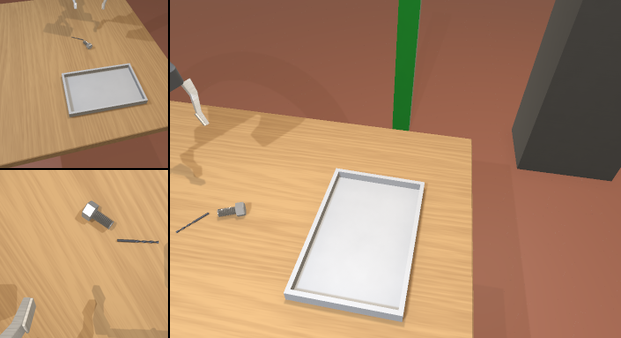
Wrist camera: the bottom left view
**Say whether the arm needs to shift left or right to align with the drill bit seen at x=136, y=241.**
right

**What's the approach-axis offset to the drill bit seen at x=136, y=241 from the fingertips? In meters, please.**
It's 0.101 meters.

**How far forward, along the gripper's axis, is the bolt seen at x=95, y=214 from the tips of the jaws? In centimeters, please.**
It's 11.4 centimeters.

